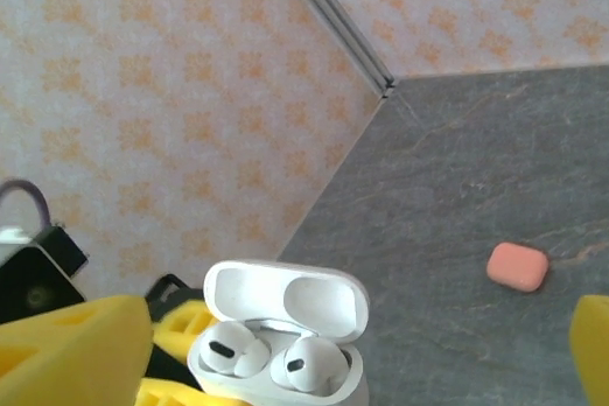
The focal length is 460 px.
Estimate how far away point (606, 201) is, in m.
0.474
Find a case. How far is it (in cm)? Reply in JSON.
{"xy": [282, 300], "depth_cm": 14.9}
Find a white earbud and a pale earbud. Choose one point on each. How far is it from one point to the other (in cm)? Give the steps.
White earbud: at (314, 366), depth: about 13.3 cm
Pale earbud: at (231, 351), depth: about 14.2 cm
Offset across the image: about 2.7 cm
Depth offset = 14.2 - 13.3 = 0.9 cm
Distance = sqrt(offset across the image^2 + depth offset^2) = sqrt(2.7^2 + 0.9^2) = 2.8 cm
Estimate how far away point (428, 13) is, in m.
0.757
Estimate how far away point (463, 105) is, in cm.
72.9
